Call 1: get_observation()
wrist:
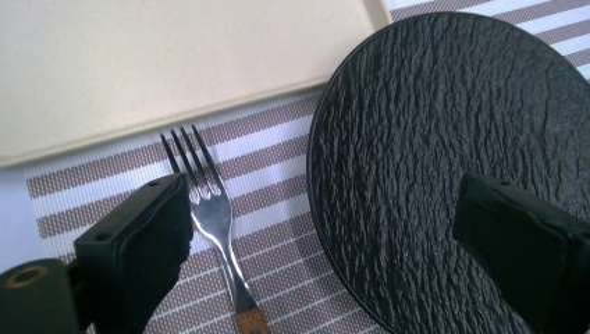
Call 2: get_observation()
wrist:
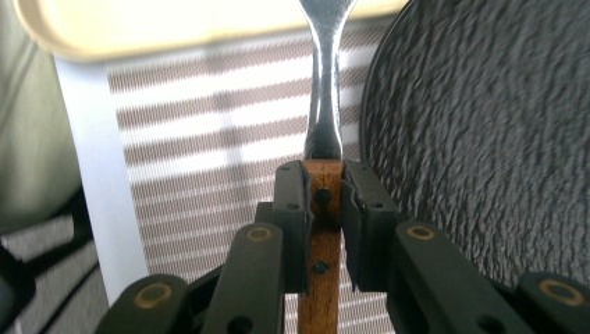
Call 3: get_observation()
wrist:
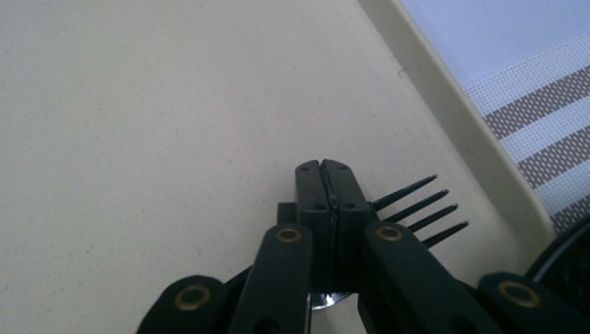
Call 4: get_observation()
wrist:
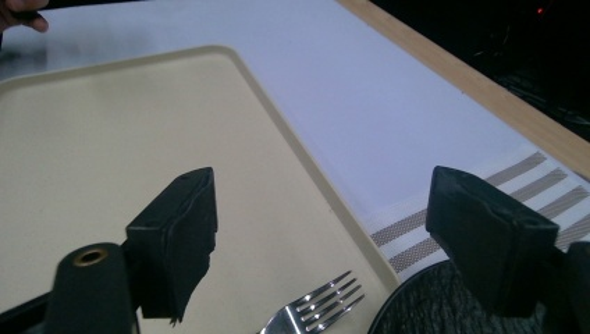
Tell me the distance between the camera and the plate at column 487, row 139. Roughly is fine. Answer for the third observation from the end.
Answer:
19 cm.
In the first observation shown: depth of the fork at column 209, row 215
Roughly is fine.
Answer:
17 cm.
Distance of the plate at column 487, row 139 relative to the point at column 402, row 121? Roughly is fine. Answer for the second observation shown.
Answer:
6 cm.
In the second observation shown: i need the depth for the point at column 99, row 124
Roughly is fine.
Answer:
18 cm.
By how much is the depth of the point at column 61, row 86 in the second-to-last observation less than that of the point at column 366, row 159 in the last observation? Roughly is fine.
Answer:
17 cm.
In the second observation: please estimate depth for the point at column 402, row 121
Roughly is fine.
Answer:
18 cm.
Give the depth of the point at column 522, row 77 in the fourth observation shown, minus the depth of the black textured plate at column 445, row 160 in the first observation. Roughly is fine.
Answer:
145 cm.
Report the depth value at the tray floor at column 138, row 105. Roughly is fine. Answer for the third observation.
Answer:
13 cm.
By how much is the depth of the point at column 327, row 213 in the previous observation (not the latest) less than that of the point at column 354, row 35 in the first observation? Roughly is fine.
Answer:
13 cm.
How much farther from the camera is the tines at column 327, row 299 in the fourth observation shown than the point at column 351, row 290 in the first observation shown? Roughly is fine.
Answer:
5 cm.
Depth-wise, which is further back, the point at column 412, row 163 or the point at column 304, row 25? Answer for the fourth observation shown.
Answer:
The point at column 304, row 25.
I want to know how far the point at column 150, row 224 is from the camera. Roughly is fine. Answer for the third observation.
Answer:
11 cm.
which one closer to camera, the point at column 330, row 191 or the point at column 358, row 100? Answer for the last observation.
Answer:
The point at column 330, row 191.
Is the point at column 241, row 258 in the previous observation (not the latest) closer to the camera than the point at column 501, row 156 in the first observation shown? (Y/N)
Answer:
Y.
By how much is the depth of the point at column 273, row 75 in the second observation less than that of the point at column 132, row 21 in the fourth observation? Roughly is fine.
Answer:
26 cm.
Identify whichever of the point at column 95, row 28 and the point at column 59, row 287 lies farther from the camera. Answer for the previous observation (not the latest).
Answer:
The point at column 95, row 28.
